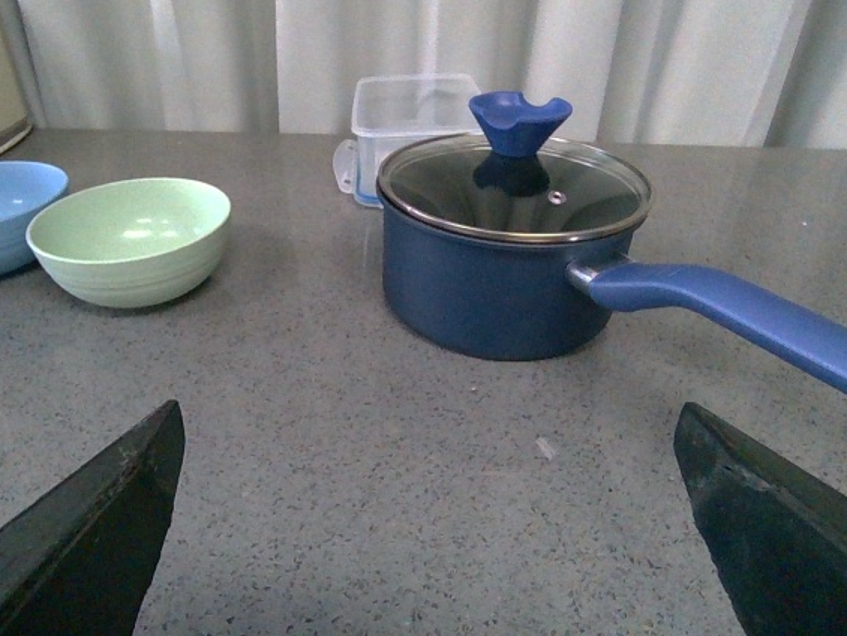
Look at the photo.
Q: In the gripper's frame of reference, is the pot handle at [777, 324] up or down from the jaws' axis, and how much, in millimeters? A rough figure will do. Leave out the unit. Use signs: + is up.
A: -65
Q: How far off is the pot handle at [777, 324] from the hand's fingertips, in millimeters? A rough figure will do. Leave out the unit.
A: 210
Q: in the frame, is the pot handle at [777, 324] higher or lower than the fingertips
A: higher
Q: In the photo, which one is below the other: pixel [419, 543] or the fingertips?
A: pixel [419, 543]
